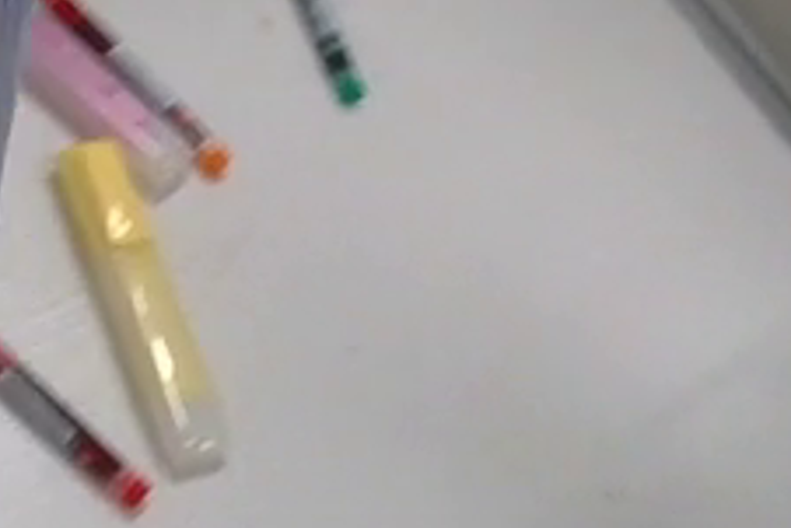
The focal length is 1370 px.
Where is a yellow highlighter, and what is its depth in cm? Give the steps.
Pixel: (110, 225)
Edge pixels: (80, 143), (204, 471)
Span in the image = √((204 − 80)² + (471 − 143)²) = 351 px
True span ≈ 12.0 cm
Depth = focal length × true span / span in the image = 1370 × 12.0 / 351 = 46.8 cm
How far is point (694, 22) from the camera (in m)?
0.66
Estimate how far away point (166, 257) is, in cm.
47.0
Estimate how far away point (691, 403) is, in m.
0.53
